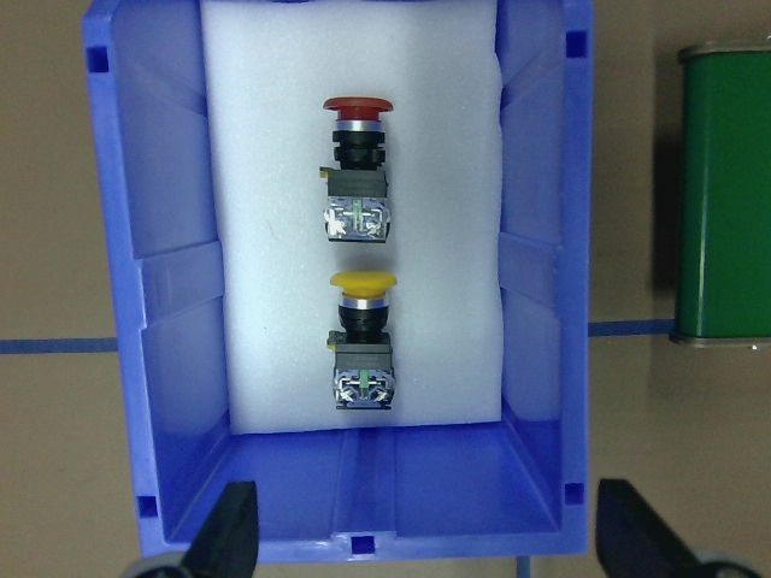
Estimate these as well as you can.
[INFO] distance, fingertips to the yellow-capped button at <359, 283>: 17 cm
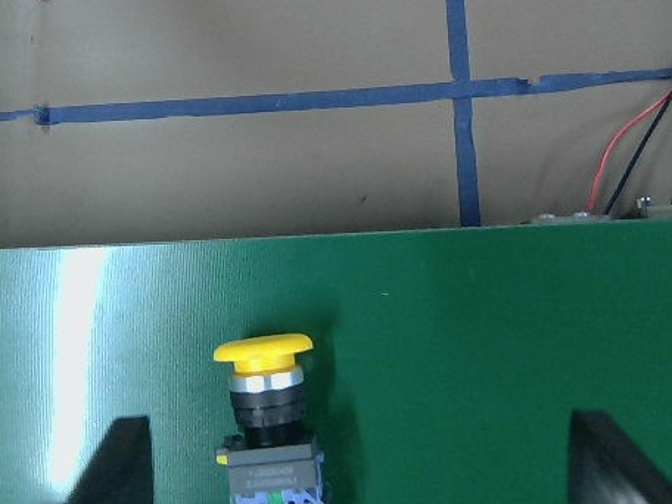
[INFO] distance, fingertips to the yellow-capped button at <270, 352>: 11 cm
